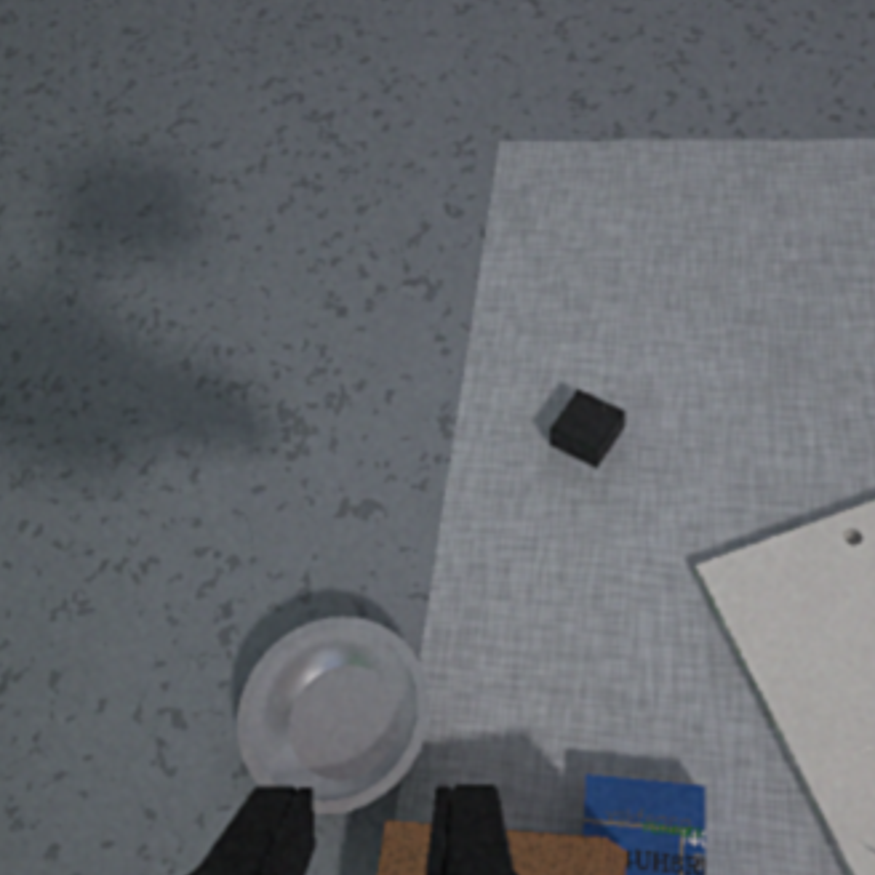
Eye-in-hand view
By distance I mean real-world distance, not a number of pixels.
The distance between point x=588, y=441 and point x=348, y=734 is 6.7 in.
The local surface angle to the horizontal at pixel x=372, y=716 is 0 deg.
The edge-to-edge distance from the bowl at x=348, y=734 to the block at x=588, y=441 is 4.9 in.
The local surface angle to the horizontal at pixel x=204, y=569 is 0 deg.
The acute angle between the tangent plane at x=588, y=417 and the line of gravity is 90 deg.
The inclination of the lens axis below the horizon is 57 deg.
